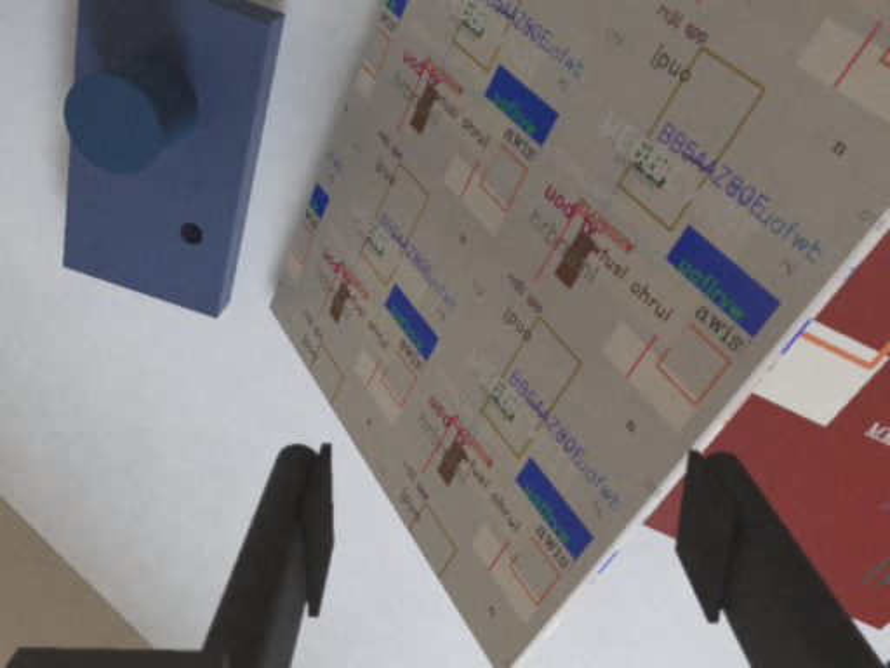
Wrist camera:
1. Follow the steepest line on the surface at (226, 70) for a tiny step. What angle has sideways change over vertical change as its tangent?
~90 degrees.
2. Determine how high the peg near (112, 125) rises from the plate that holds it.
~0.8 inches.
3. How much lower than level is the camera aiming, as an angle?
~58 degrees.
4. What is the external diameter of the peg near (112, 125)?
~0.9 inches.
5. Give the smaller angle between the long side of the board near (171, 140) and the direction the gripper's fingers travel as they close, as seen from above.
~74 degrees.
